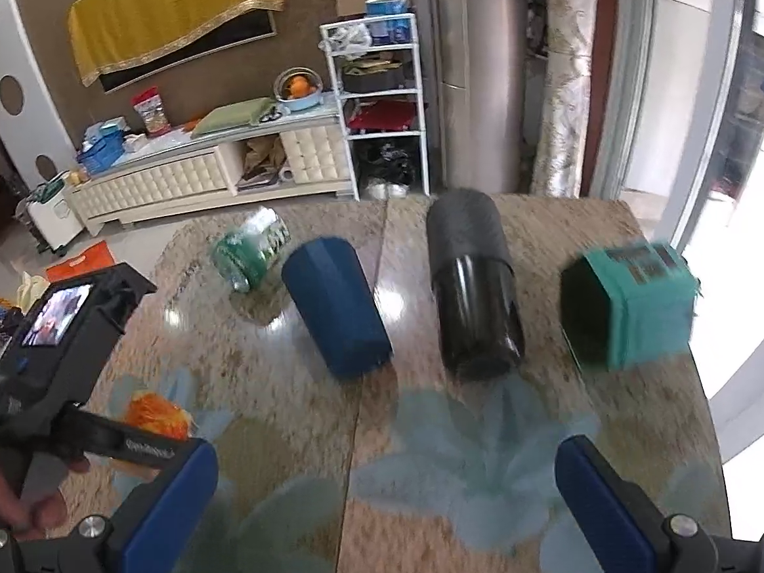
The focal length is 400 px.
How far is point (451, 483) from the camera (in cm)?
27.9
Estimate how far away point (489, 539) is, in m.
0.249
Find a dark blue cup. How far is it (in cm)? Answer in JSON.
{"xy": [324, 278], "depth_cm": 33.1}
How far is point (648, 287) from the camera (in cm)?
24.7
